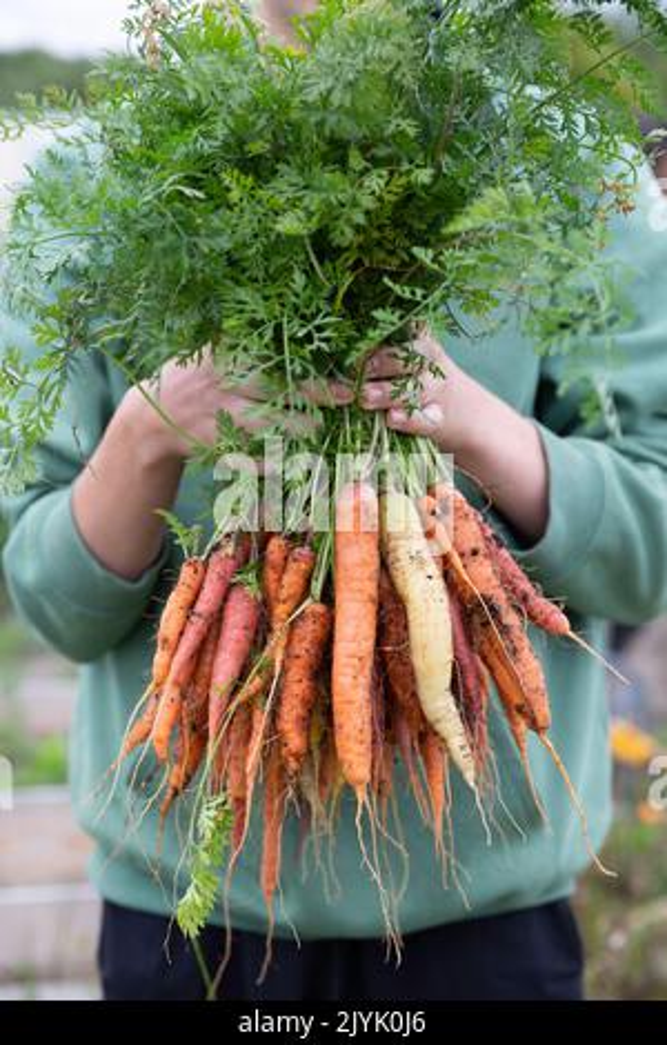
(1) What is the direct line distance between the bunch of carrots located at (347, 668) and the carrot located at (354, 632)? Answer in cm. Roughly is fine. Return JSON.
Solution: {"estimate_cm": 2}
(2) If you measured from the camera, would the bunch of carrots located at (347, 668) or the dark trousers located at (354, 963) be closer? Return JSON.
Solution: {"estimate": "bunch of carrots"}
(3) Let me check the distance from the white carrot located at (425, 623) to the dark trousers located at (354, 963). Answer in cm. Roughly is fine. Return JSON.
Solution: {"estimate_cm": 30}
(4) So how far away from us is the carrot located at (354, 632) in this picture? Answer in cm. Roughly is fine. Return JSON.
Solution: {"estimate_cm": 122}
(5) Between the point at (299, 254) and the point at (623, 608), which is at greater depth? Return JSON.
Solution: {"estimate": "point at (623, 608)"}
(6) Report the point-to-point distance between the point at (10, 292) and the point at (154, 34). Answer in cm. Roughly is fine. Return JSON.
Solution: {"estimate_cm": 17}
